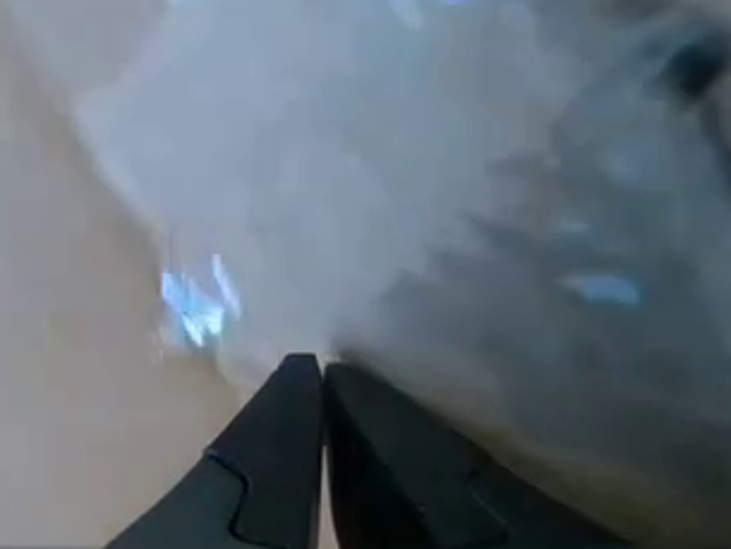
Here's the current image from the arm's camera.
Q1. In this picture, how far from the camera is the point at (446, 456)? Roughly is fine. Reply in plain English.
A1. Its depth is about 75mm.

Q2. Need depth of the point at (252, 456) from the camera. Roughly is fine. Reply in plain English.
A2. Somewhere near 72mm.

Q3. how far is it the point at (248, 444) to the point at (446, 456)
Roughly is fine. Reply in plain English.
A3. 19mm or so.

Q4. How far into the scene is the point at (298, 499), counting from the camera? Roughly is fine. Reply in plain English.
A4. Estimated at 65mm.

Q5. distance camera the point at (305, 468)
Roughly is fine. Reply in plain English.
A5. 72mm, roughly.

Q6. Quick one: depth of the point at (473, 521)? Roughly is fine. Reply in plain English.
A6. The depth is 63mm.

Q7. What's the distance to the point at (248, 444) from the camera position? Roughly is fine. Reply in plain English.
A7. Looks like 75mm.

